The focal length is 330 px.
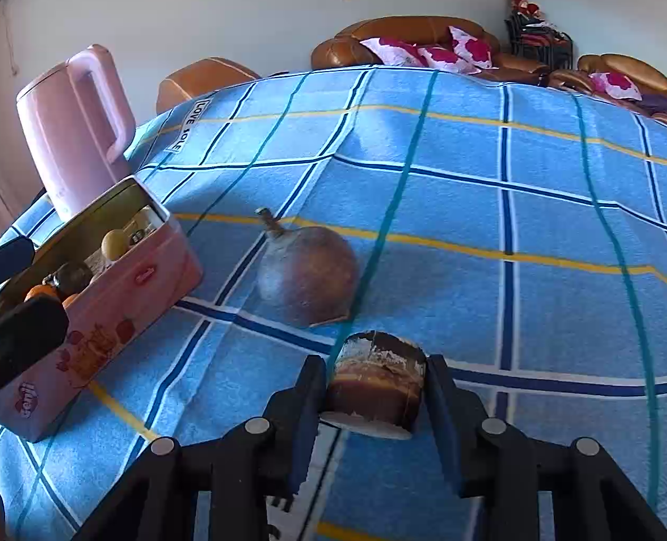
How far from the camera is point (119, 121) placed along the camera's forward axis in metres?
0.312

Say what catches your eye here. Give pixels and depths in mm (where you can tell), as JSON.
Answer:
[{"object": "dull purple-brown pomegranate", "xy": [308, 275], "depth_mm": 135}, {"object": "open pink tin box", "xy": [120, 296], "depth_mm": 159}, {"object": "pink kettle", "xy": [75, 128]}]

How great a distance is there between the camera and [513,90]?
0.252 meters

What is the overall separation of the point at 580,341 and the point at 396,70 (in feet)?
1.048

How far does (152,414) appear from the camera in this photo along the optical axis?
0.134 meters

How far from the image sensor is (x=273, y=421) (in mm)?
78

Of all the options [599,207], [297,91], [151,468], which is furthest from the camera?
[297,91]

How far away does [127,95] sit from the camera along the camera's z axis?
5.223 ft

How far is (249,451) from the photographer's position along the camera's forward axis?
2.54 inches

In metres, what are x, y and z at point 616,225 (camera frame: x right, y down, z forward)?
(0.199, -0.035, 0.164)

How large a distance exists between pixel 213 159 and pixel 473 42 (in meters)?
2.939

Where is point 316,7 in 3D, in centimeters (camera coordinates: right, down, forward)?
(-20.7, -201.7, 188.2)

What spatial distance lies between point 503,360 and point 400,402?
0.217 ft

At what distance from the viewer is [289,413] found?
8.0 centimetres

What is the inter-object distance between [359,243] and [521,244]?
99 mm

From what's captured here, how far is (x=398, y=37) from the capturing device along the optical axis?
6.734 ft

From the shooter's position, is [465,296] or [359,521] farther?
[465,296]

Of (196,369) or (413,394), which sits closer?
(413,394)
